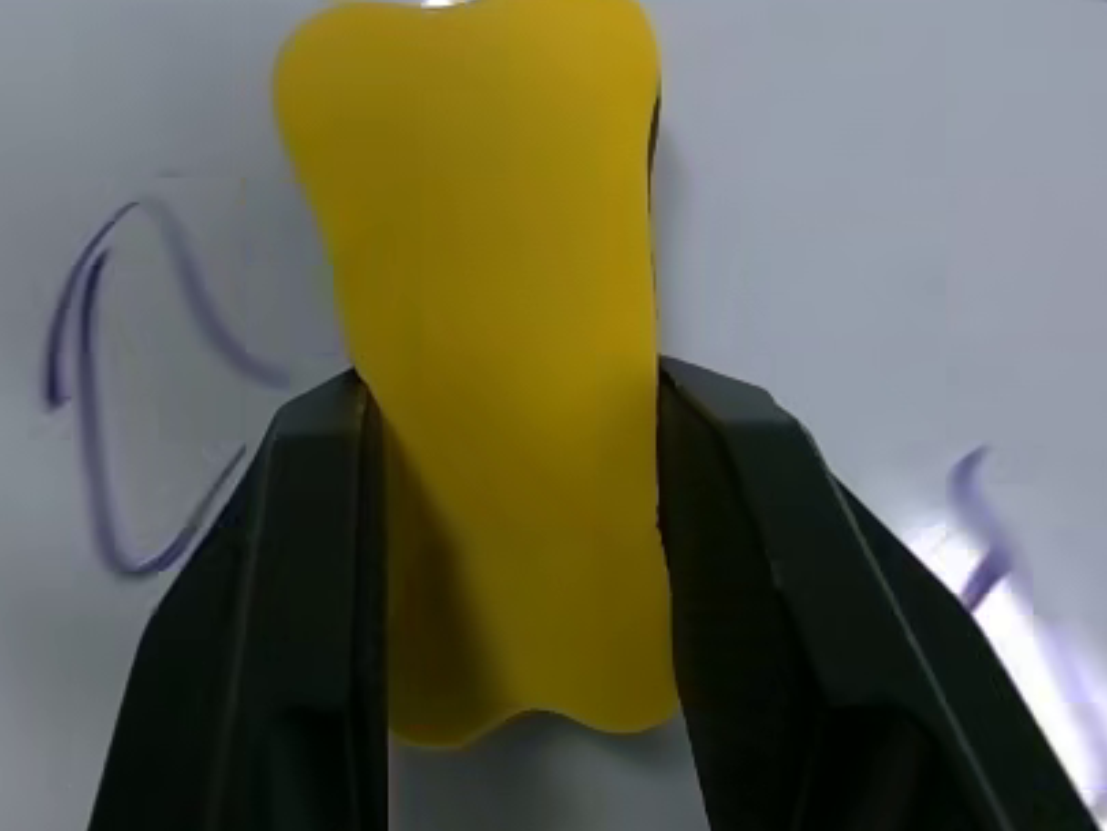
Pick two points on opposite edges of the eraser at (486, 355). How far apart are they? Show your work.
Physical span ≈ 6.3 cm
Edges: (461, 4), (513, 718)
Apparent span = sqrt((513 - 461)^2 + (718 - 4)^2) = 716 px
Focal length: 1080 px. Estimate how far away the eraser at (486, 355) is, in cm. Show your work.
Depth = focal length * physical span / apparent span = 1080 * 6.3 / 716 = 9.5 cm
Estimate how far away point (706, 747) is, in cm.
8.3
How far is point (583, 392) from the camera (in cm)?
9.1
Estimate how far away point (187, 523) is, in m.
0.123
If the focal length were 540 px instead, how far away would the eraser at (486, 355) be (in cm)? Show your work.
Depth = focal length * physical span / apparent span = 540 * 6.3 / 716 = 4.8 cm
